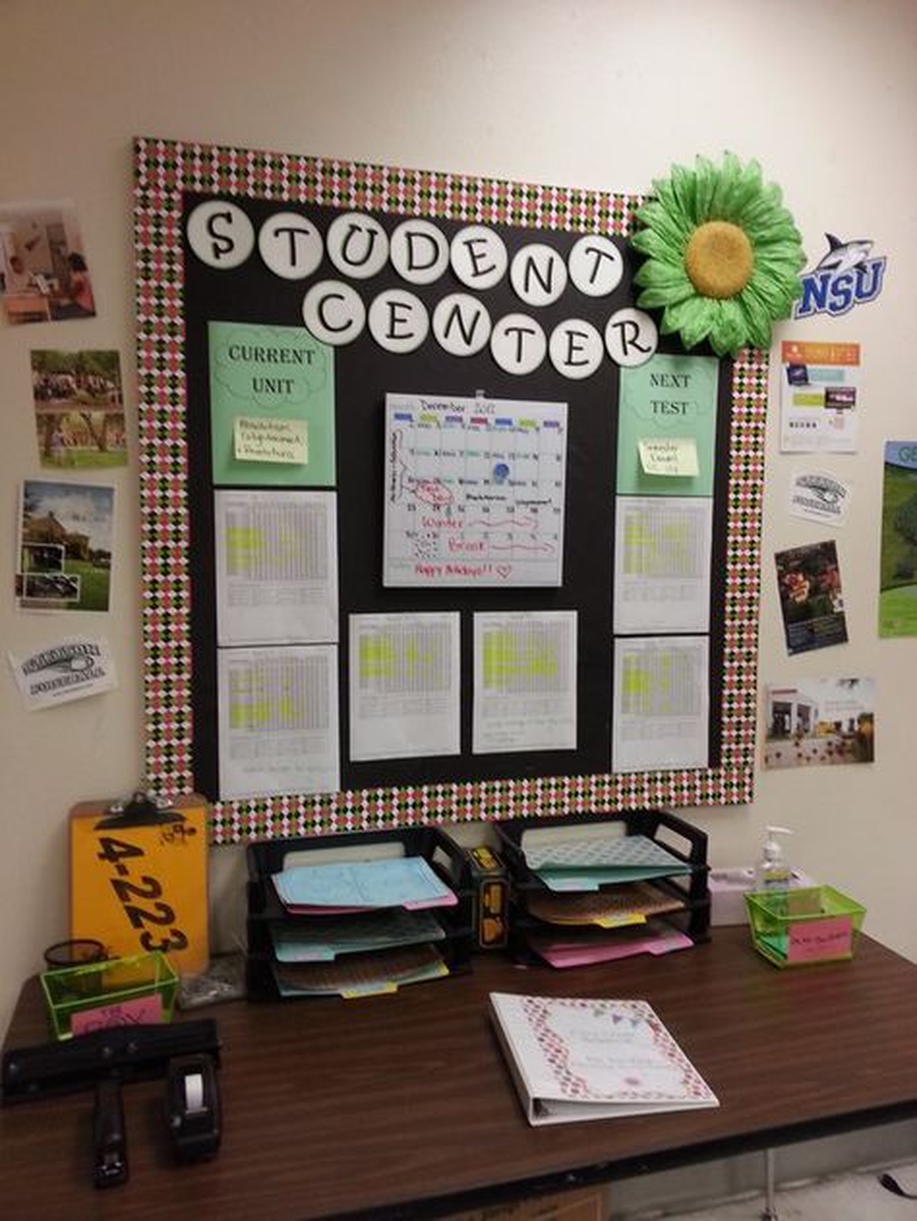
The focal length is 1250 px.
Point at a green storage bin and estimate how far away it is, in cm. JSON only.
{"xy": [111, 993], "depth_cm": 203.9}
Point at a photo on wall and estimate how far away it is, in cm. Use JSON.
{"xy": [64, 546], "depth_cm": 216.8}
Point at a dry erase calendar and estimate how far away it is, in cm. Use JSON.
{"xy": [474, 492], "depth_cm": 233.3}
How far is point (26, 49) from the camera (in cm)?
210.1
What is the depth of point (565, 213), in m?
2.335
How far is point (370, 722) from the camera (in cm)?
233.5
